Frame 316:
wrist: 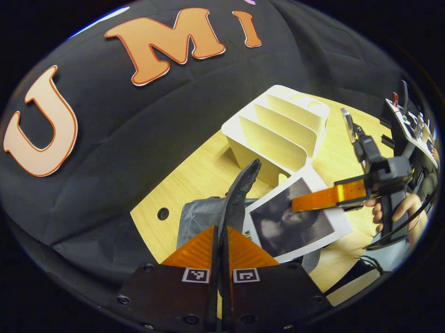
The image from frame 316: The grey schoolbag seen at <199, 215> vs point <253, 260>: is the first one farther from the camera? yes
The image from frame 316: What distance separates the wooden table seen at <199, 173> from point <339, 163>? ~0.541m
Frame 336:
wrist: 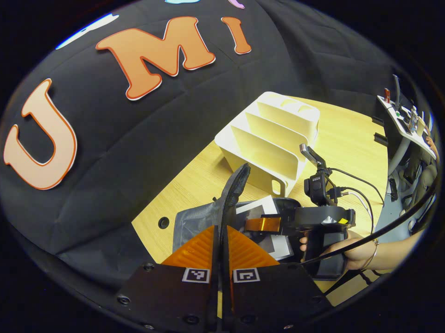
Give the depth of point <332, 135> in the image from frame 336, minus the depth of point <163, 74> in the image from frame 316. 0.171m
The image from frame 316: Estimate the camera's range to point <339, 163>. ~0.410m
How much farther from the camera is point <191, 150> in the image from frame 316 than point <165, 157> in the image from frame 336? 0.090m
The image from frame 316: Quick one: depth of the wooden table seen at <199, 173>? ~0.575m
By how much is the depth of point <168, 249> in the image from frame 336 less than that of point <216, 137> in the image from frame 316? 0.243m
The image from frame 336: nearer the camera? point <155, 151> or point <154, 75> point <154, 75>
